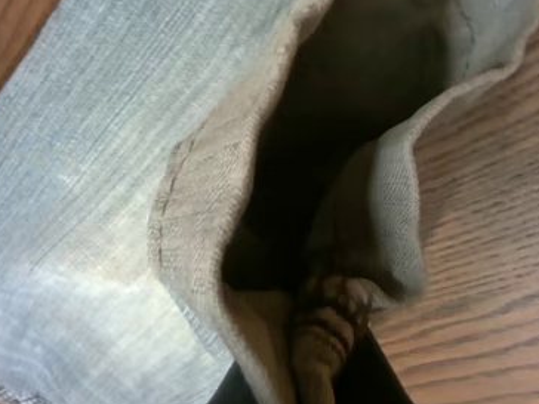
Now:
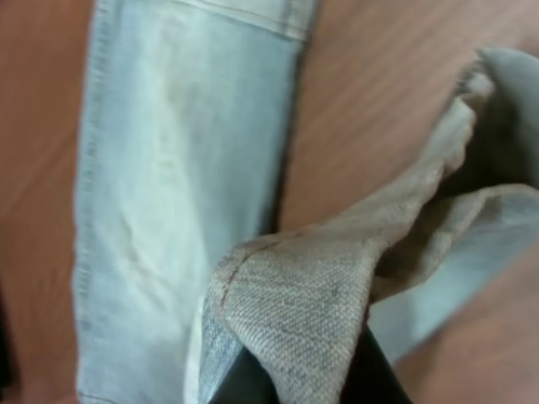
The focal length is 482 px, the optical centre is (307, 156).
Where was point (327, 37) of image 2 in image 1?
out of view
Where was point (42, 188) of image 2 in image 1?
out of view
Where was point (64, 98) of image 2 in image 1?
out of view
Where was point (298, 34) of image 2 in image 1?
out of view
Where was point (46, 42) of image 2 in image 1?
out of view
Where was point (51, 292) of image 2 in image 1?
out of view
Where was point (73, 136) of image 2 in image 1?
out of view
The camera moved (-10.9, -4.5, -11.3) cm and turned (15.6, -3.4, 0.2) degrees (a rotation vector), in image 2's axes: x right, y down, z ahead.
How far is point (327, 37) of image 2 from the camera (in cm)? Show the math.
Match in image 1: out of view, so can't triangulate
Depth ≈ 31.4 cm
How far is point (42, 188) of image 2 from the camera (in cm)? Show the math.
Match in image 1: out of view, so can't triangulate
Depth ≈ 50.3 cm
